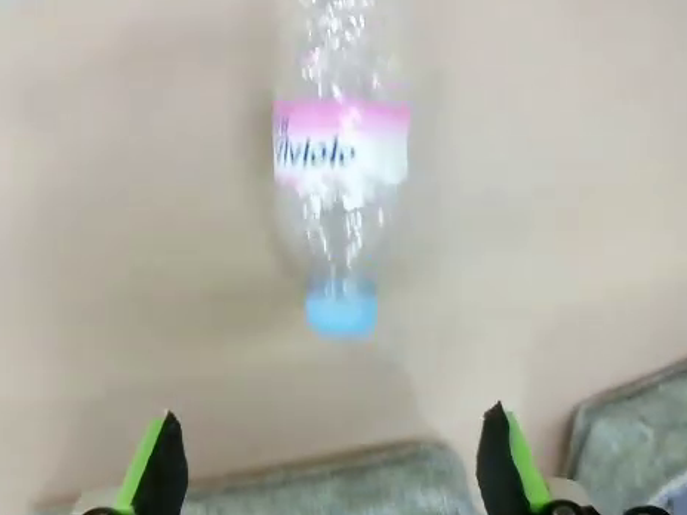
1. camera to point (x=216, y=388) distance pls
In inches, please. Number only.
10.4
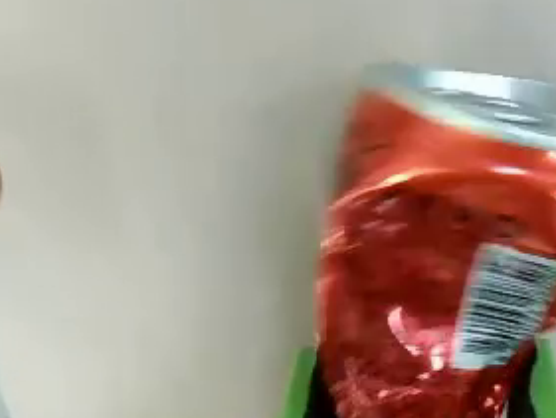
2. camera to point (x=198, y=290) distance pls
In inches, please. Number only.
6.6
